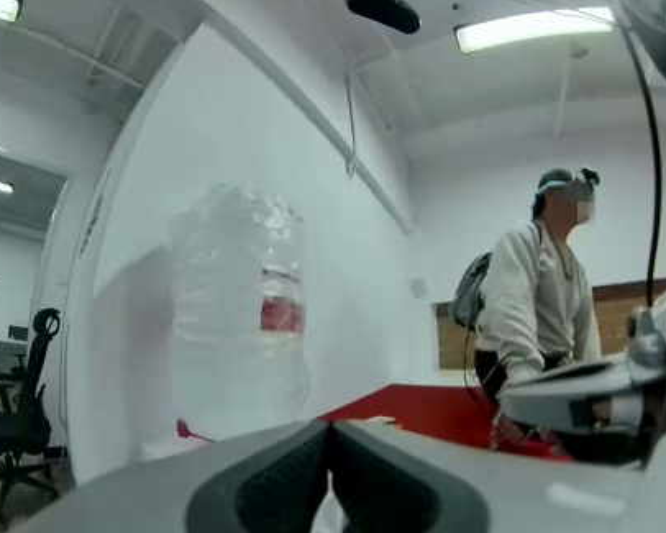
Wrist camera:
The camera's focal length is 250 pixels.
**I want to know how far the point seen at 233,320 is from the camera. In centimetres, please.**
Close to 34.0 cm.

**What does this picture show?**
A wide-angle view past a gripper's dark jaws shows a person with a backpack and headgear standing in a white-walled room, with a large clear plastic bundle by the wall.

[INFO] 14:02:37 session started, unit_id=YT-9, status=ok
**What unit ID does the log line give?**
YT-9

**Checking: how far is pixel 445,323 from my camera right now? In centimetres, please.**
230.2 cm or so.

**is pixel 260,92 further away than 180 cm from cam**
no

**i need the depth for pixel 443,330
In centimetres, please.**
I'd estimate 229.4 cm.

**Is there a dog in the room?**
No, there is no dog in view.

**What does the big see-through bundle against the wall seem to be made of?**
Clear plastic

